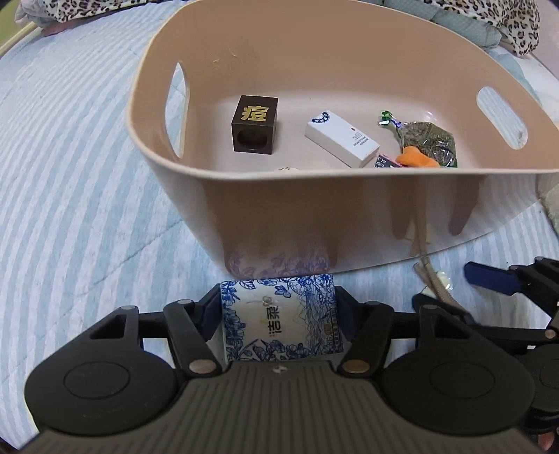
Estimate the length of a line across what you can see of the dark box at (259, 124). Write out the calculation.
Physical size ≈ 3.2 cm
Edges: (231, 122), (275, 126)
Size in pixels = √((275 - 231)² + (126 - 122)²) = 44 px
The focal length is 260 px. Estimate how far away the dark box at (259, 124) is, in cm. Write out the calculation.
Depth = focal length × physical size / size in pixels = 260 × 3.2 / 44 = 18.9 cm
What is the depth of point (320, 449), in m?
0.04
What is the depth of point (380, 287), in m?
0.16
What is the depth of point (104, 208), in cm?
16.4
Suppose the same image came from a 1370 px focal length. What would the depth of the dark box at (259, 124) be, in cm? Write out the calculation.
Depth = focal length × physical size / size in pixels = 1370 × 3.2 / 44 = 99.6 cm
